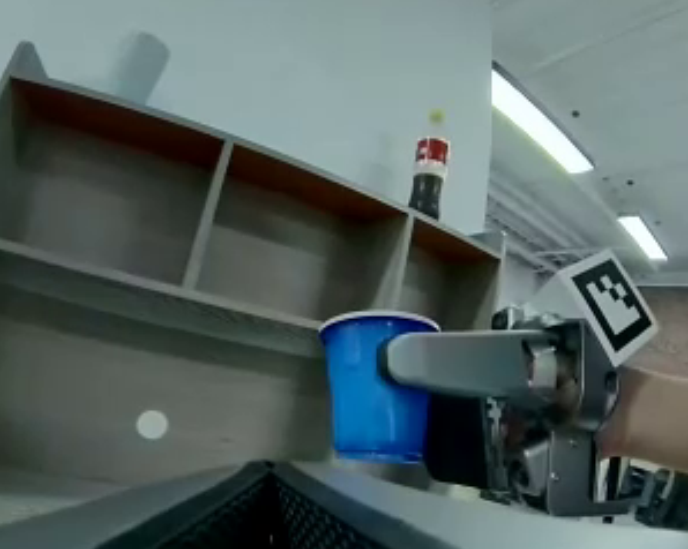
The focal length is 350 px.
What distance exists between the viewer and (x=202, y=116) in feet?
1.768

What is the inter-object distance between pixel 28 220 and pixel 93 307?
0.171 metres

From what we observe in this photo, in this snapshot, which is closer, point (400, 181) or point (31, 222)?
point (31, 222)

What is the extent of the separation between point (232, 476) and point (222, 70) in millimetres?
666

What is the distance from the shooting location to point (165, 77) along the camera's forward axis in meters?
0.508

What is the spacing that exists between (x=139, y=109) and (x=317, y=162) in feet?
1.128

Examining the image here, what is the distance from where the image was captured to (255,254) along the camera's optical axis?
0.574 m

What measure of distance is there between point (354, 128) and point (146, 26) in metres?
0.443

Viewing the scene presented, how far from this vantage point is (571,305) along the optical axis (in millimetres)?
201

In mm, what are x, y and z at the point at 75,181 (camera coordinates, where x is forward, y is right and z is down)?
(425, -402, -152)

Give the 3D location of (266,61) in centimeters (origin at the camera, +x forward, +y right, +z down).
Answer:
(60.5, -13.4, -41.4)

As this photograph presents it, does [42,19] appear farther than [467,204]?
No

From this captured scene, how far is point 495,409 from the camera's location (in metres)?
0.226

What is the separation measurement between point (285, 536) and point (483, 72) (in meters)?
1.179

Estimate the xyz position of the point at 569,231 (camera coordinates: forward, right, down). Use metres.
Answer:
(4.263, 2.895, -0.561)

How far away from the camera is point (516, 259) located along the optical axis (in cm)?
512.9

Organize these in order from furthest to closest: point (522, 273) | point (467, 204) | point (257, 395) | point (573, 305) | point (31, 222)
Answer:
1. point (522, 273)
2. point (467, 204)
3. point (257, 395)
4. point (31, 222)
5. point (573, 305)

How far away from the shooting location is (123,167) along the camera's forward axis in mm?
466

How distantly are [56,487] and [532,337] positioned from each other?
0.618m

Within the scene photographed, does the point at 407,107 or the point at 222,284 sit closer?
the point at 222,284

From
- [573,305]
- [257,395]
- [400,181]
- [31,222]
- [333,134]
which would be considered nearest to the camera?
[573,305]

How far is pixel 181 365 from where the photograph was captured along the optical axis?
0.500 metres

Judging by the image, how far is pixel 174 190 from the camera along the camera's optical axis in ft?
1.667
